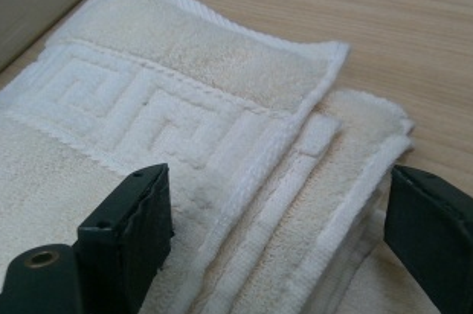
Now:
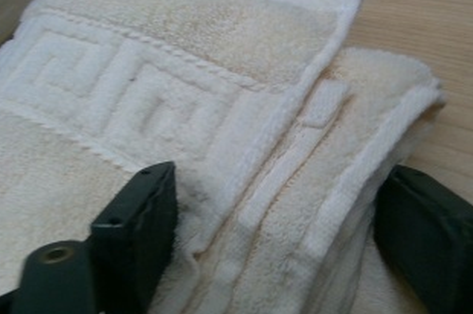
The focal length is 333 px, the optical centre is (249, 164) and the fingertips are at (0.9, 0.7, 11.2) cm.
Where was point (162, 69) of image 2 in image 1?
[172, 93]
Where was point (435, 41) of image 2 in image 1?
[411, 81]
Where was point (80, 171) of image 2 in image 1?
[90, 181]
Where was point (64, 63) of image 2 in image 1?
[87, 86]
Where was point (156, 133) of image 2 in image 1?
[162, 149]
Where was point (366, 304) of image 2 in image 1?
out of view
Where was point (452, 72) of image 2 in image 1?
[424, 110]
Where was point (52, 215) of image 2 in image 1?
[59, 223]
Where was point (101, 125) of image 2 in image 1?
[114, 142]
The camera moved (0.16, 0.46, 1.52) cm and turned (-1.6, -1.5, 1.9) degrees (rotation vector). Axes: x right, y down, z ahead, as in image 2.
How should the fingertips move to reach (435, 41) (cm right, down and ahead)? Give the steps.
Match in image 1: (411, 81)
Lens distortion: small
Corrected for the turn = (411, 81) rotated by (1.6, 1.5, -1.9) degrees = (420, 64)
Disparity in y = 64 - 41 = 23 px
Pixels from centre = 64 - 164 = -100 px
Depth = (focal length * move down - pixels from centre * move ahead) / disparity = (333 * 0.46 - (-100) * 1.52) / 23 = (153.18 - (-152)) / 23 = 305.18 / 23 = 13.3 cm
Right of the camera = (x - centre x) * depth / focal length = (435 - 249) * 13.3 / 333 = 7.4 cm
Down from the camera = (y - centre y) * depth / focal length = (41 - 164) * 13.3 / 333 = -4.9 cm
Offset = (right, down, depth) - fingertips = (7.4, -4.9, 13.3) - (0.9, 0.7, 11.2) = (6.5, -5.6, 2.1) cm
If I closed now, would that point be between the fingertips? no
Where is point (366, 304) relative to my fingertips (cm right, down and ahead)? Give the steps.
Match in image 1: out of view, so can't triangulate
Depth: about 9.5 cm
Right of the camera = (x - centre x) * depth / focal length = (366 - 249) * 9.5 / 333 = 3.3 cm
Down from the camera = (y - centre y) * depth / focal length = (304 - 164) * 9.5 / 333 = 4.0 cm
Offset = (right, down, depth) - fingertips = (3.3, 4.0, 9.5) - (0.9, 0.7, 11.2) = (2.4, 3.3, -1.7) cm
If I closed now, would that point be between the fingertips? no
